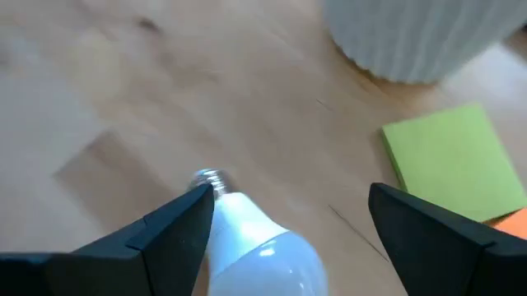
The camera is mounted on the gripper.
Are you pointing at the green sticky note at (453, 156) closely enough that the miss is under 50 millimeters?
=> No.
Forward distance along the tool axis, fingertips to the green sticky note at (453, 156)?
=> 74 millimeters.
